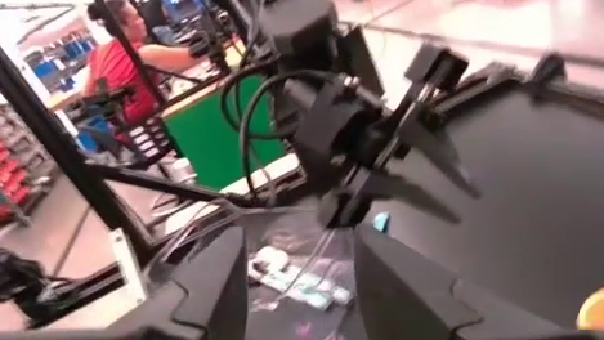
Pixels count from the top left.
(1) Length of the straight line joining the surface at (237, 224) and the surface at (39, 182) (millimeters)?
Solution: 4313 millimeters.
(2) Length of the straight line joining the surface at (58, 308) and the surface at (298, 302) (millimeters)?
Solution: 593 millimeters.
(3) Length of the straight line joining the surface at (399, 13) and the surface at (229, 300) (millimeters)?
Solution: 5211 millimeters.
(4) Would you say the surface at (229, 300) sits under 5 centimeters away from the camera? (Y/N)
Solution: N.
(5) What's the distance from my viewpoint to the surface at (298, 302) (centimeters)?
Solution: 53.7 centimeters.
